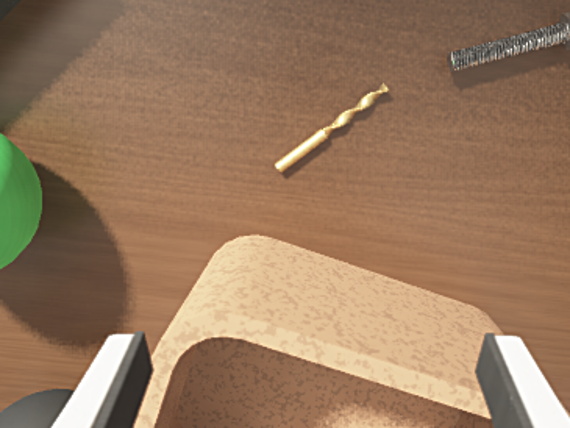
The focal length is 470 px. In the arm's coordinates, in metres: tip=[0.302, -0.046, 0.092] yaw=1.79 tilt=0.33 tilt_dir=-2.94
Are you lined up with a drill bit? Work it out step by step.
Drill bit: at (327, 130)
Spot straight below the gripper: (312, 219)
Error right in the image: about 0.006 m
Error up in the image: about 0.040 m
Image right, in the arm's axes = (cos(yaw), sin(yaw)) = (cos(1.79), sin(1.79)) = (-0.217, 0.976)
Image up, in the arm's axes = (-sin(yaw), cos(yaw)) = (-0.976, -0.217)
Move = error right * image right + error up * image up = 0.006 * (-0.217, 0.976) + 0.040 * (-0.976, -0.217) = (-0.040, -0.003) m
Goal = tip + move = (0.302, -0.046) + (-0.040, -0.003) = (0.262, -0.049) m
Distance to move = sqrt((-0.040)^2 + (-0.003)^2) = 0.040 m
Lined up (within 0.02 m)? 0.040 >= 0.02, so no
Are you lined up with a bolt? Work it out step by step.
Bolt: at (520, 44)
Spot straight below the gripper: (312, 219)
Error right in the image: about 0.081 m
Error up in the image: about 0.073 m
Image right, in the arm's axes = (cos(yaw), sin(yaw)) = (cos(1.79), sin(1.79)) = (-0.217, 0.976)
Image up, in the arm's axes = (-sin(yaw), cos(yaw)) = (-0.976, -0.217)
Move = error right * image right + error up * image up = 0.081 * (-0.217, 0.976) + 0.073 * (-0.976, -0.217) = (-0.089, 0.063) m
Goal = tip + move = (0.302, -0.046) + (-0.089, 0.063) = (0.213, 0.017) m
Distance to move = sqrt((-0.089)^2 + 0.063^2) = 0.109 m
Lined up (within 0.02 m)? 0.109 >= 0.02, so no
